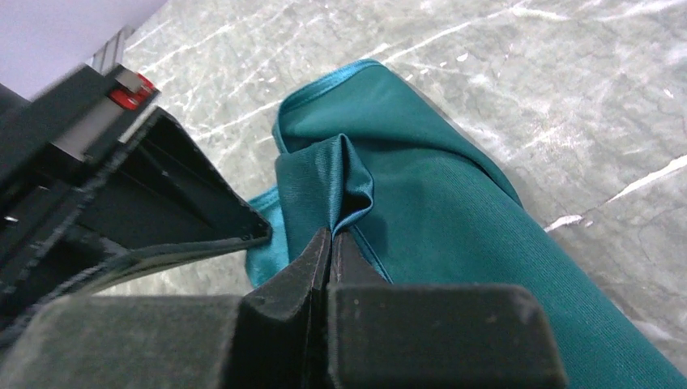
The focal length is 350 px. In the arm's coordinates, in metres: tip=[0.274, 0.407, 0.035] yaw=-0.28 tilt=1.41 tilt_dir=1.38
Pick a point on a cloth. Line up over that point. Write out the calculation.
Cloth: at (382, 174)
Where the gripper would land: (362, 254)
Gap right in the picture ≈ 0.016 m
Gap up in the picture ≈ 0.036 m
Picture right, in the arm's axes = (cos(yaw), sin(yaw)) = (cos(-0.28), sin(-0.28)) = (0.961, -0.276)
Picture up, in the arm's axes = (-sin(yaw), cos(yaw)) = (0.276, 0.961)
Move = gap right × picture right + gap up × picture up = 0.016 × (0.961, -0.276) + 0.036 × (0.276, 0.961) = (0.025, 0.030) m
Target = tip + move = (0.274, 0.407) + (0.025, 0.030) = (0.299, 0.437) m
Length of the move = √(0.025² + 0.030²) = 0.039 m
Lined up to begin with (within 0.02 m)? 0.039 ≥ 0.02, so no
